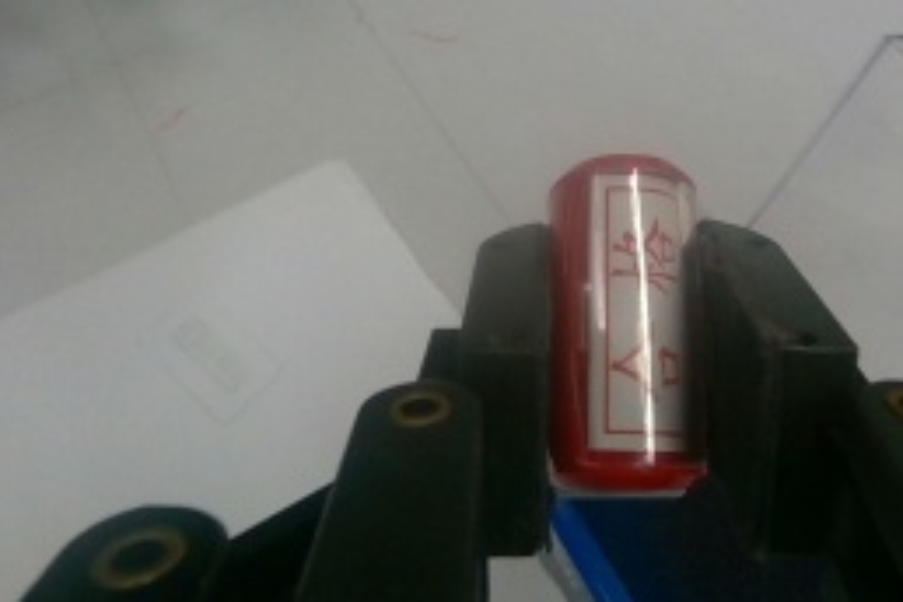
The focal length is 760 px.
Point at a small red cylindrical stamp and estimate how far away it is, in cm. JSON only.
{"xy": [624, 446], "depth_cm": 8.5}
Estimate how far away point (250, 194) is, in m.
0.262
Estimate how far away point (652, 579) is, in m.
0.185
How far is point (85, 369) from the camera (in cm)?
22.9
